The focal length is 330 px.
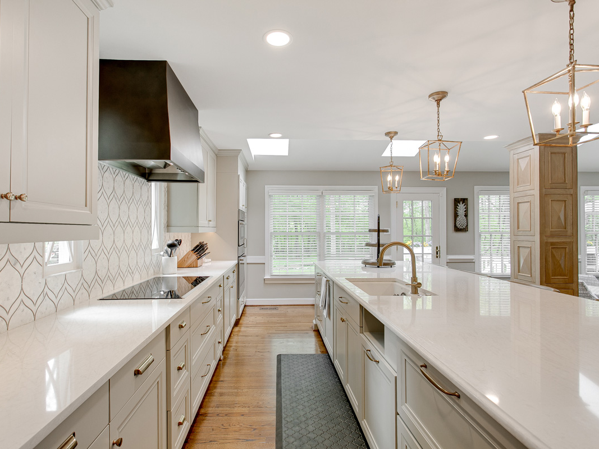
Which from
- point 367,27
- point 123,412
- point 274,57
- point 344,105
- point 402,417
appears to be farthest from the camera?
point 344,105

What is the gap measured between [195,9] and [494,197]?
614 cm

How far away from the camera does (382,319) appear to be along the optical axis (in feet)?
4.87

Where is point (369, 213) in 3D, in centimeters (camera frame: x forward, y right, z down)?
(591, 124, -20)

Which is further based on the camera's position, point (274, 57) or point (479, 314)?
point (274, 57)

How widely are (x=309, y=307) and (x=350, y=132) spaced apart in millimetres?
3060

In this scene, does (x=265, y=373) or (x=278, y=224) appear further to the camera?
(x=278, y=224)

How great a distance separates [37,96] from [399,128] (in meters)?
3.21

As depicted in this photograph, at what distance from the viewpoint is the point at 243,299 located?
197 inches

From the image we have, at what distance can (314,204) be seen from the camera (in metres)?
5.83

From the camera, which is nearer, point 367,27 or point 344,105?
point 367,27

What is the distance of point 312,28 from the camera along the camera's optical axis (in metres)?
1.70

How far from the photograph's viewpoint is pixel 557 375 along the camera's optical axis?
88 cm

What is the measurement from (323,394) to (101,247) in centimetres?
193

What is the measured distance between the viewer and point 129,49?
6.05ft

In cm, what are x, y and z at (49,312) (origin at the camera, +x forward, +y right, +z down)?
(157, -121, 43)

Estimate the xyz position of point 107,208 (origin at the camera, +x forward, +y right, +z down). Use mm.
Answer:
(2161, -1279, -107)

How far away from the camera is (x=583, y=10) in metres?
1.60

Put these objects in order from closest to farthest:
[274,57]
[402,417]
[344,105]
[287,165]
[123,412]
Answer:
[123,412] < [402,417] < [274,57] < [344,105] < [287,165]

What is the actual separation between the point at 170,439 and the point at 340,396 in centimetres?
136

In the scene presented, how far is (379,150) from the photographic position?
5.11 m

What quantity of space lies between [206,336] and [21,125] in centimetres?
185

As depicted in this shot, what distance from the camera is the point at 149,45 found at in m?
1.81
